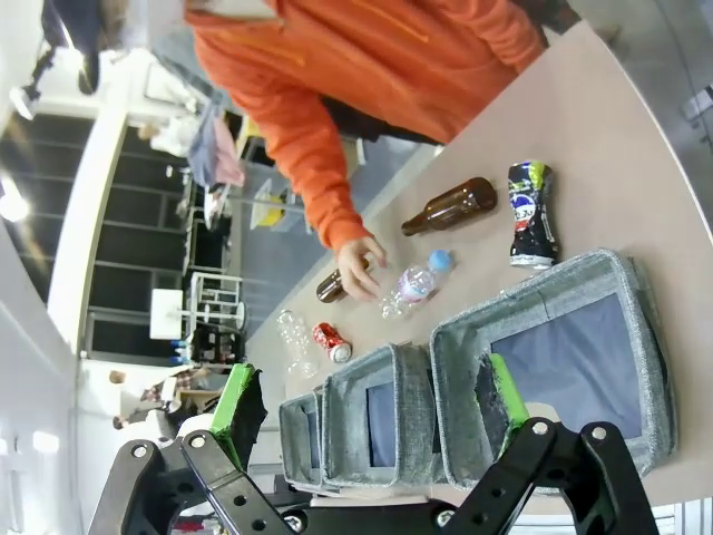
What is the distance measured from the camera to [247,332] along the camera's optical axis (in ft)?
15.033

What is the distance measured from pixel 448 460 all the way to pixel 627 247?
0.338 meters

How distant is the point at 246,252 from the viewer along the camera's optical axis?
5105 mm

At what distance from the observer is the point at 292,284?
351.2 cm

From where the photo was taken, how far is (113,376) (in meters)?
3.984

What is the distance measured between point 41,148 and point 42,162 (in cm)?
25.1

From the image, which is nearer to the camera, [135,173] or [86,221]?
[86,221]

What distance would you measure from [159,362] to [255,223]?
2.518 m

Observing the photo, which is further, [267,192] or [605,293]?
[267,192]

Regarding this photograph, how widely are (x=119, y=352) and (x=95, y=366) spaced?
53.0 centimetres

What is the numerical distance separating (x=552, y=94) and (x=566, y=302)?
287mm

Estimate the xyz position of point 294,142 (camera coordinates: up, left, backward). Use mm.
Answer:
(248, 116, -722)

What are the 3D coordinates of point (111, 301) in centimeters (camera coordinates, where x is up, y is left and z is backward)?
(-34.7, 330.5, -478.9)

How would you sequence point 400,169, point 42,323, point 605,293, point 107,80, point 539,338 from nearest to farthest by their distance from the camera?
point 605,293
point 539,338
point 400,169
point 42,323
point 107,80

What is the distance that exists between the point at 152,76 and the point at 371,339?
5.551m

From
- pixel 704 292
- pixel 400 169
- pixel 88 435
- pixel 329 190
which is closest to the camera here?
pixel 704 292

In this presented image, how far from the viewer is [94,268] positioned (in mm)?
4815

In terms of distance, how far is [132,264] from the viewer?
16.866ft

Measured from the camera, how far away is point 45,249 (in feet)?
13.911

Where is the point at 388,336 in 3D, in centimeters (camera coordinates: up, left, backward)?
(-11.8, -6.1, -78.4)

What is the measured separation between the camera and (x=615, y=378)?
0.367 m

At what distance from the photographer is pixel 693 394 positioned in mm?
290

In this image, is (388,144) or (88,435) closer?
(388,144)
